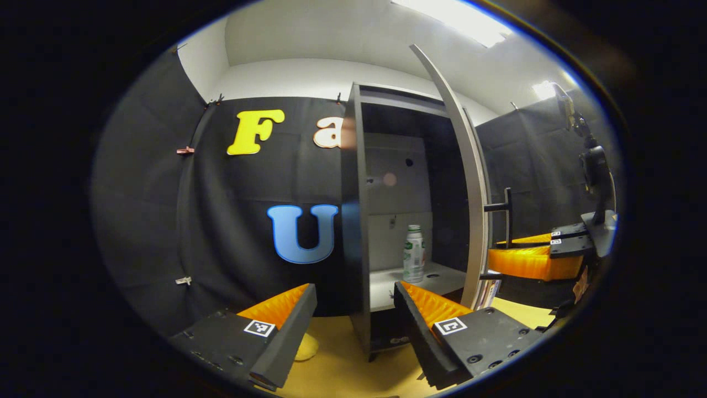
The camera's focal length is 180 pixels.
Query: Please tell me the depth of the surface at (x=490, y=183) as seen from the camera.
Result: 96.3cm from the camera.
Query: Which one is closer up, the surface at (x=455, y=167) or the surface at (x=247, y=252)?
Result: The surface at (x=455, y=167) is closer to the camera.
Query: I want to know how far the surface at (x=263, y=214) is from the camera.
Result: I'd say 73.0cm.
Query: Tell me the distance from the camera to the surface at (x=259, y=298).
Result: It's 67.6cm away.
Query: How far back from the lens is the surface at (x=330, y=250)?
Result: Looks like 78.9cm.
